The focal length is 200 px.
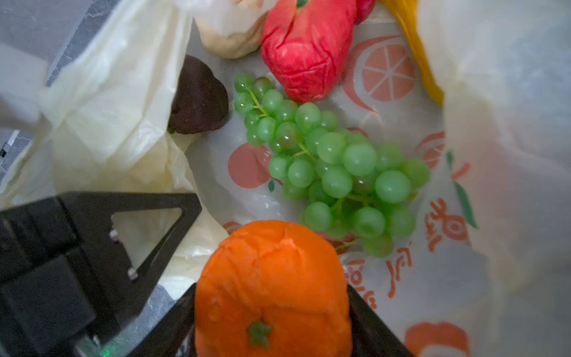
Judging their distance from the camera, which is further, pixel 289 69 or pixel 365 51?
pixel 365 51

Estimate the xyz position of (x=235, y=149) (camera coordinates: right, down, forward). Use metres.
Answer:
(-0.037, -0.025, 0.189)

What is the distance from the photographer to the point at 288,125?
0.143 m

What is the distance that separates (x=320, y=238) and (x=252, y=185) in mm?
111

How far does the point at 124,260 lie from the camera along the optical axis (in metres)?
0.103

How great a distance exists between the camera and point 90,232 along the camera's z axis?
9.5 centimetres

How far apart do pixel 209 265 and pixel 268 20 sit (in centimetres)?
14.0

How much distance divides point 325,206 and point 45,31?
41.5cm

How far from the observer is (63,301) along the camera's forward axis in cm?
8.0

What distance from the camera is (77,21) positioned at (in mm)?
250

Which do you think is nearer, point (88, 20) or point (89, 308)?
point (89, 308)

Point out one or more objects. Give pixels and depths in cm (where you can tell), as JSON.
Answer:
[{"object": "banana", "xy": [417, 56]}, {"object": "red fruit", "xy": [309, 46], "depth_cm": 12.5}]

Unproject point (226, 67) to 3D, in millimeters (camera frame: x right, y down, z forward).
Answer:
(-47, -102, 197)

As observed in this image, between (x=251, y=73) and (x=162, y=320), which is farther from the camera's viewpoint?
(x=251, y=73)

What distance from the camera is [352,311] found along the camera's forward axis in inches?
2.97

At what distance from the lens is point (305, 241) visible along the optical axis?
0.077 metres

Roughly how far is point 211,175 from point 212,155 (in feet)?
0.061

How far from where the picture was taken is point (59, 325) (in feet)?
0.256
